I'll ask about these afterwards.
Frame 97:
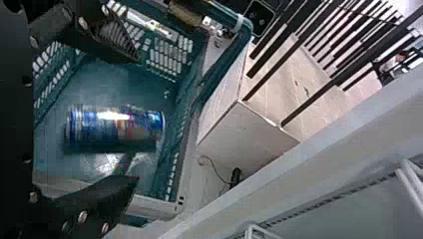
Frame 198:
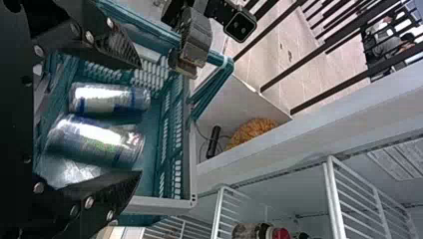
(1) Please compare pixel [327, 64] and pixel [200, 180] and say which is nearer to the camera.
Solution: It's pixel [200, 180].
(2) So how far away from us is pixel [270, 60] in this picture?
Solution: 1.628 meters or so.
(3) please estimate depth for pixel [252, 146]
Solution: About 0.444 meters from the camera.
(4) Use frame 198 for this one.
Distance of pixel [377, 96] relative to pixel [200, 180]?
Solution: Looks like 0.437 meters.
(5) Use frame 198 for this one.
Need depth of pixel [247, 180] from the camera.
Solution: About 0.528 meters from the camera.
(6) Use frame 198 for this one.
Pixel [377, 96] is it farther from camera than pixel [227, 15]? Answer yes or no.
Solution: no
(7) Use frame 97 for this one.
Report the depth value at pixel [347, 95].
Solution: Around 2.433 meters.
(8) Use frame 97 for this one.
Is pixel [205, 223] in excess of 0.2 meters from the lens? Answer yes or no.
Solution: yes
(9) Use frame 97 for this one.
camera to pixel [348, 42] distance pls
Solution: Roughly 3.232 meters from the viewpoint.
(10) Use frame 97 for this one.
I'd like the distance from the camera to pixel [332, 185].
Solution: About 0.324 meters from the camera.
